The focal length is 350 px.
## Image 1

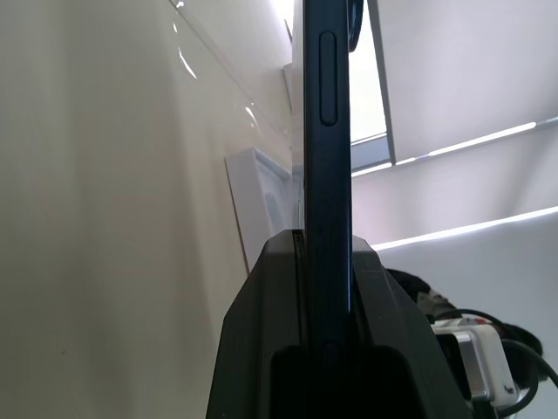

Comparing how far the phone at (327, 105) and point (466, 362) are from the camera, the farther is point (466, 362).
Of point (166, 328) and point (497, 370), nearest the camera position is point (166, 328).
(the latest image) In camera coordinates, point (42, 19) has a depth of 119 mm.
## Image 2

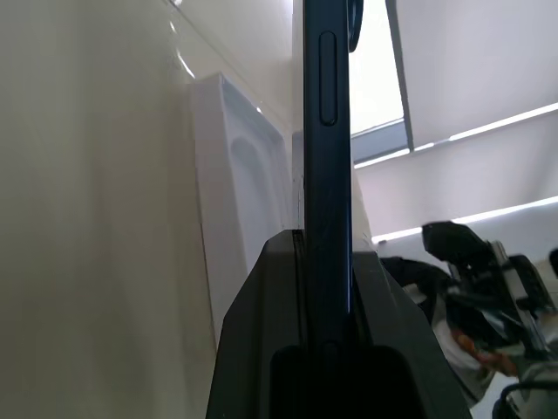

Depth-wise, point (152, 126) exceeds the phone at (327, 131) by 90 mm.
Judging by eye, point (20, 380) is 84 mm from the camera.
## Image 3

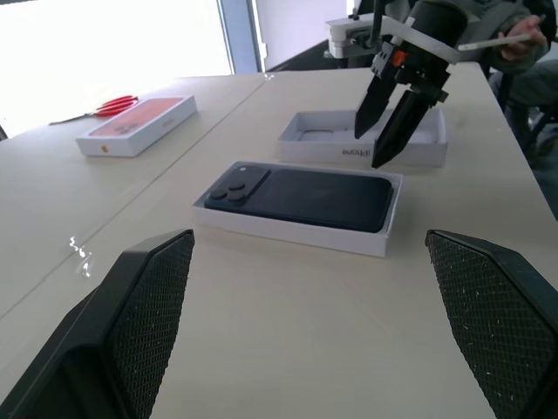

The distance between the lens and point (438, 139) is 379 mm.
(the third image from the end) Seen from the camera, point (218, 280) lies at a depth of 191 mm.
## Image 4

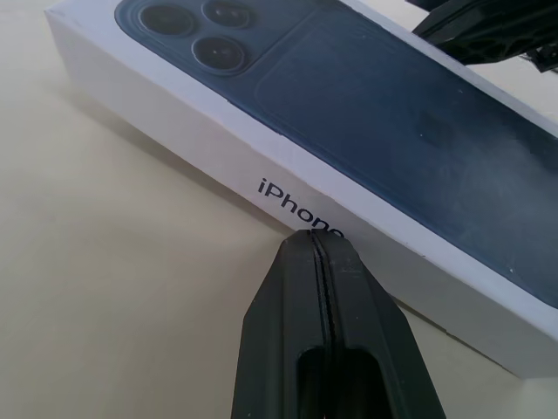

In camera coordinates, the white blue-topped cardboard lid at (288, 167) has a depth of 83 mm.
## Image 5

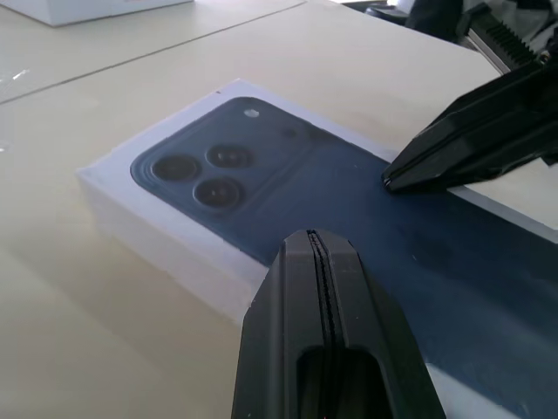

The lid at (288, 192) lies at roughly 124 mm from the camera.
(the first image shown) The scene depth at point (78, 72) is 130 mm.
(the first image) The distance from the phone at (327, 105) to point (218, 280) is 144 mm.
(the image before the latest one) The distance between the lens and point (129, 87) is 89 mm.
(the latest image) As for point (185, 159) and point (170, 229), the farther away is point (185, 159).
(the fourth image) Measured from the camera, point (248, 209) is 112 mm away.
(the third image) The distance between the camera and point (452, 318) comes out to 89 mm.
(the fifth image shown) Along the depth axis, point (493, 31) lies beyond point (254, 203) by 25 mm.
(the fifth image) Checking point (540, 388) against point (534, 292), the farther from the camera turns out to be point (534, 292).
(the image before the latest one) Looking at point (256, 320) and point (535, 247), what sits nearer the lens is point (256, 320).
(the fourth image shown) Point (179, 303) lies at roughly 89 mm from the camera.
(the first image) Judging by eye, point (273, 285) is 70 mm from the camera.
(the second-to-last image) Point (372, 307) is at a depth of 64 mm.
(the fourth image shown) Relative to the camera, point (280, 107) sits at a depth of 92 mm.
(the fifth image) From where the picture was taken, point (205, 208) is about 112 mm away.
